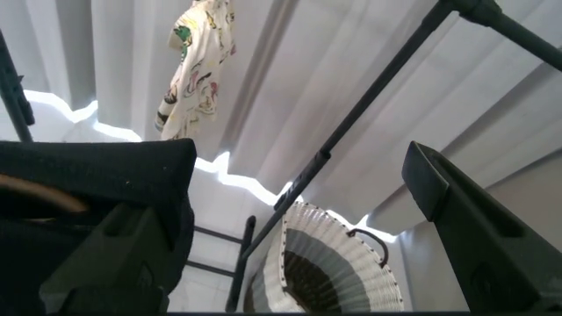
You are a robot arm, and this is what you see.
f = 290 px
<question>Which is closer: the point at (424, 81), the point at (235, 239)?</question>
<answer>I'd say the point at (424, 81).</answer>
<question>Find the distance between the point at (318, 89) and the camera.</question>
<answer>98.1 centimeters.</answer>
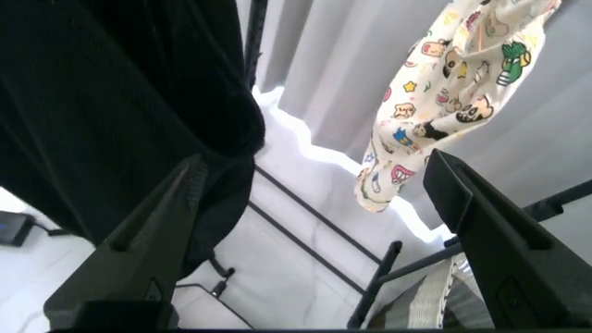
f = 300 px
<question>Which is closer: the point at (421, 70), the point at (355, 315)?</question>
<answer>I'd say the point at (421, 70).</answer>
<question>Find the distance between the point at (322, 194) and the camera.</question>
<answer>128.0 centimeters.</answer>
